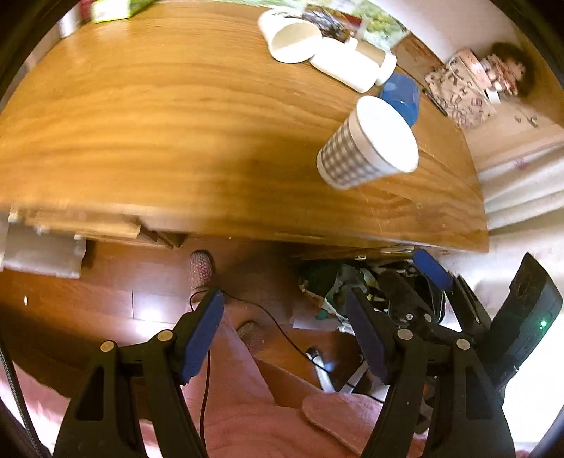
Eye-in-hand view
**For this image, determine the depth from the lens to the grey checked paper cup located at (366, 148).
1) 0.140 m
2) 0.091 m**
1

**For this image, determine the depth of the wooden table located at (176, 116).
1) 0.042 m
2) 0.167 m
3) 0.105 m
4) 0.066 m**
2

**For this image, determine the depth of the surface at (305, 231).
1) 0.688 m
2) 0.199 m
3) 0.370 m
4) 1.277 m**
2

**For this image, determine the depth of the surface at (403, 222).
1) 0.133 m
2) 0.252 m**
2

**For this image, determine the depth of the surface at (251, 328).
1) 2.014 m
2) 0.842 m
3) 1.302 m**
2

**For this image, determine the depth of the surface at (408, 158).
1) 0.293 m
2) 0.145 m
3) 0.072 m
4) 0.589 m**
2

